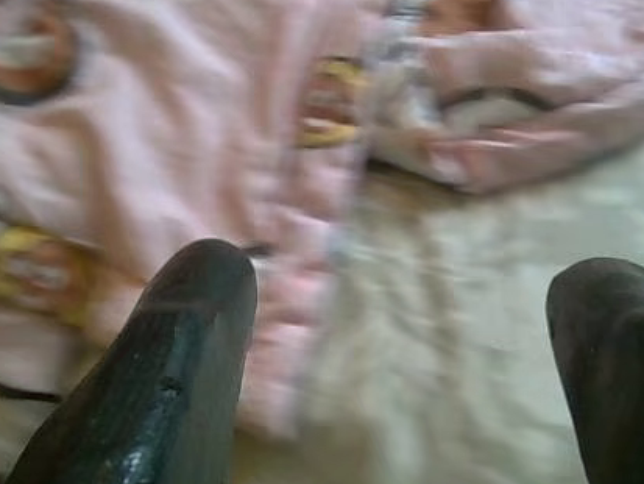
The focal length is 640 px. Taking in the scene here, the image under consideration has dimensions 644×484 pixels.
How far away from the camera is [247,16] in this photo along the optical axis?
0.494 meters

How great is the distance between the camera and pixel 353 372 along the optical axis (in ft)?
1.325

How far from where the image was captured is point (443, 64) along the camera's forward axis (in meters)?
0.484

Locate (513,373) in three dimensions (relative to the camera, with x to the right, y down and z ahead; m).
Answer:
(0.125, 0.086, 0.402)

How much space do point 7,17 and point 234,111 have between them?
213 mm

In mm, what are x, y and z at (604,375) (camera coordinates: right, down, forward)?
(37, 18, 80)

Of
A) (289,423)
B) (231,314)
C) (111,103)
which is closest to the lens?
(231,314)

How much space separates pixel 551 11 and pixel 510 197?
208mm

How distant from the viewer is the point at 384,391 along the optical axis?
15.67 inches

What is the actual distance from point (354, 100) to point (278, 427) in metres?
0.240

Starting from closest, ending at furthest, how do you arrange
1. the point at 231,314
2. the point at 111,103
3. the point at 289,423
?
the point at 231,314 < the point at 289,423 < the point at 111,103

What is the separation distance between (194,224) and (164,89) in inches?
4.17

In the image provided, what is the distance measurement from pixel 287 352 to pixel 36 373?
0.551ft

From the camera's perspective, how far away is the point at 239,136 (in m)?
0.462

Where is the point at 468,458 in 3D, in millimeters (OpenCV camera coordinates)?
(89, 131, 376)

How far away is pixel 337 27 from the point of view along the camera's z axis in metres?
0.489

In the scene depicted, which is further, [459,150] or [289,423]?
[459,150]

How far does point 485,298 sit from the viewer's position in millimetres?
434

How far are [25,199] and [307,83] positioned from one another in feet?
0.690

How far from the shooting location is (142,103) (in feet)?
1.491

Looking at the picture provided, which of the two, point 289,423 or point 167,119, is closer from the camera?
point 289,423

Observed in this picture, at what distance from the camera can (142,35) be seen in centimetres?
46.9

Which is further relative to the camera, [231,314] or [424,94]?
[424,94]
